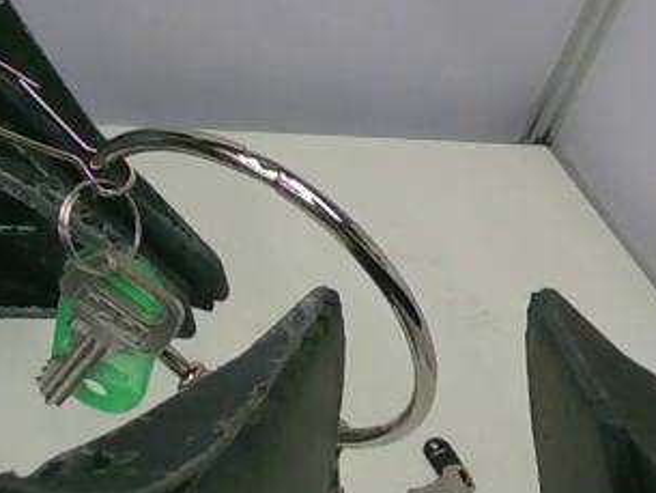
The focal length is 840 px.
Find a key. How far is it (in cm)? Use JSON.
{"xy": [127, 311], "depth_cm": 16.6}
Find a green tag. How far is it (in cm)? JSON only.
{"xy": [112, 386], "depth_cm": 17.5}
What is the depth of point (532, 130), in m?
1.089
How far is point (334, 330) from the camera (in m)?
0.130
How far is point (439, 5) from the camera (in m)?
0.910
